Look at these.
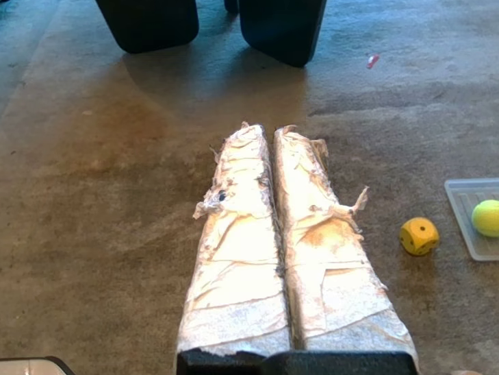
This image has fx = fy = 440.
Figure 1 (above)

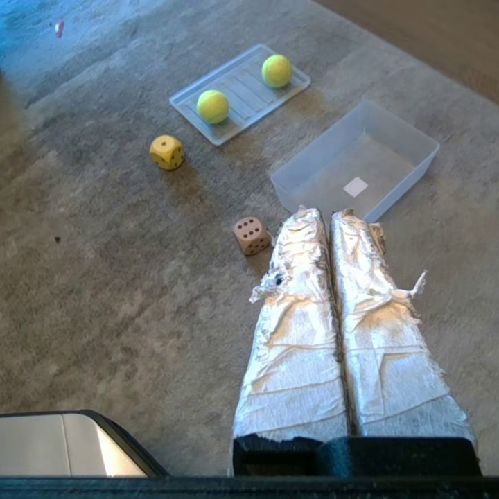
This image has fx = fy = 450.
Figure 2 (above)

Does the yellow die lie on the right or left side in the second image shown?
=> left
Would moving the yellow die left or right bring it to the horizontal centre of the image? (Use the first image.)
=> left
